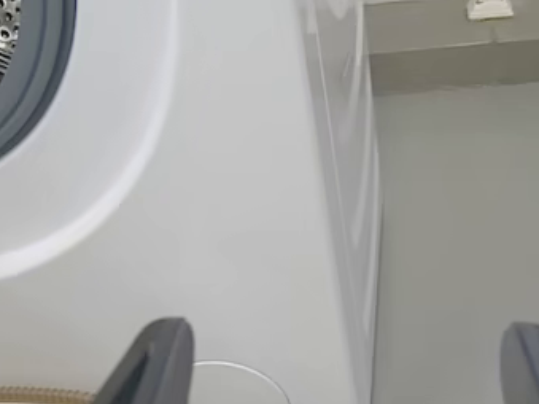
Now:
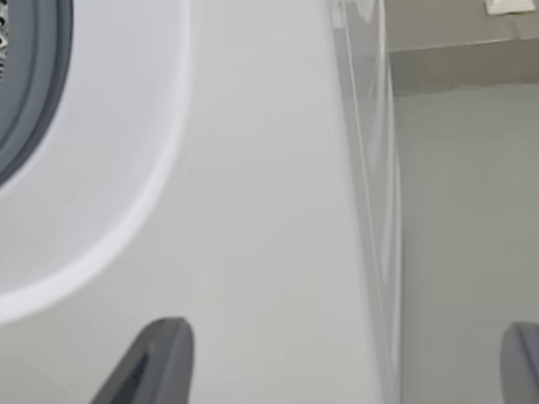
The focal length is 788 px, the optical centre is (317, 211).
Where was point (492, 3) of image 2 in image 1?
[472, 10]
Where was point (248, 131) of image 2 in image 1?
[227, 100]
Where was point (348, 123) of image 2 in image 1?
[314, 95]
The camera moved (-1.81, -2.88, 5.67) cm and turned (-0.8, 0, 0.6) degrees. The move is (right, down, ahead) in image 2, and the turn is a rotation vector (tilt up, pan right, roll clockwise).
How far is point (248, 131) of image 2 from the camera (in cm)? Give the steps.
Match in image 1: (227, 100)
Lens distortion: small
Corrected for the turn = (227, 100) rotated by (0.8, 0, -0.6) degrees = (226, 90)
Parallax in y = 90 - 131 = -41 px
Pixels from centre = 90 - 211 = -121 px
Depth = (focal length * move down - pixels from centre * move ahead) / parallax = (788 * (-2.88) - (-121) * 5.67) / (-41) = (-2269.44 - (-686.07)) / (-41) = -1583.37 / (-41) = 38.6 cm
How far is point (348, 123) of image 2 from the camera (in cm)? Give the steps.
Match in image 1: (314, 95)
Lens distortion: small
Corrected for the turn = (314, 95) rotated by (0.8, 0, -0.6) degrees = (313, 84)
Parallax in y = 84 - 123 = -39 px
Pixels from centre = 84 - 211 = -127 px
Depth = (focal length * move down - pixels from centre * move ahead) / parallax = (788 * (-2.88) - (-127) * 5.67) / (-39) = (-2269.44 - (-720.09)) / (-39) = -1549.35 / (-39) = 39.7 cm
